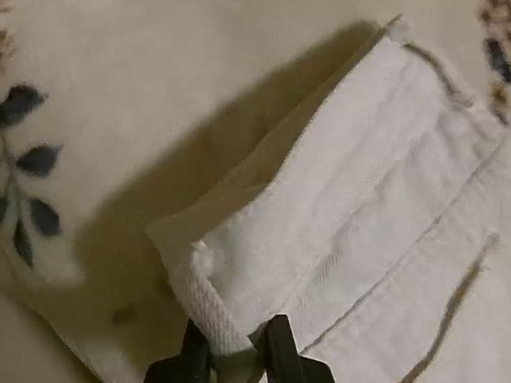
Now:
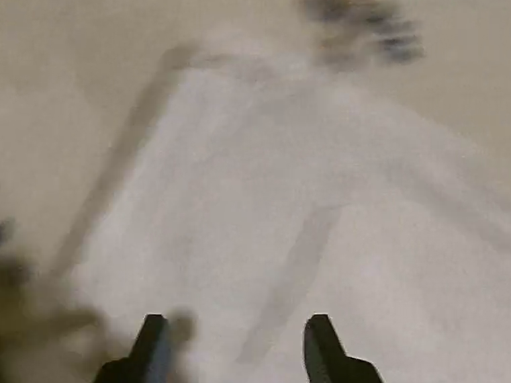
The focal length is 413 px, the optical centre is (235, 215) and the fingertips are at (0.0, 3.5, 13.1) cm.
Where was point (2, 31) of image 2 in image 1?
out of view
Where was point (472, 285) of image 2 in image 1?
out of view
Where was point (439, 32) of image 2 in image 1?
out of view
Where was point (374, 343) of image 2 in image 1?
out of view
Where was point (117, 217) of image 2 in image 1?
[276, 188]
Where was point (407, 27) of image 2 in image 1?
out of view
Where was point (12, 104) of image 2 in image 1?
out of view
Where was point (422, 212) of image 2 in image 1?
out of view
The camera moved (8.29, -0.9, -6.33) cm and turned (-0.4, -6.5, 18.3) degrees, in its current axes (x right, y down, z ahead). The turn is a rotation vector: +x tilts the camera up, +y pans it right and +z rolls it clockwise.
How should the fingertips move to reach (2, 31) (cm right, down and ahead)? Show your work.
In image 1: out of view, so can't triangulate
Depth by eye ≈ 21.5 cm
Right of the camera ≈ -14.9 cm
Down from the camera ≈ -11.8 cm
Offset = (right, down, depth) − fingertips = (-14.9, -11.8, 21.5) − (0.0, 3.5, 13.1) = (-14.9, -15.3, 8.4) cm
Is that point where the fingertips would close? no
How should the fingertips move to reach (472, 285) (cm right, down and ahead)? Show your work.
In image 1: out of view, so can't triangulate
Depth by eye ≈ 23.1 cm
Right of the camera ≈ 15.2 cm
Down from the camera ≈ 4.5 cm
Offset = (right, down, depth) − fingertips = (15.2, 4.5, 23.1) − (0.0, 3.5, 13.1) = (15.2, 1.0, 10.0) cm
Is that point where the fingertips would close? no
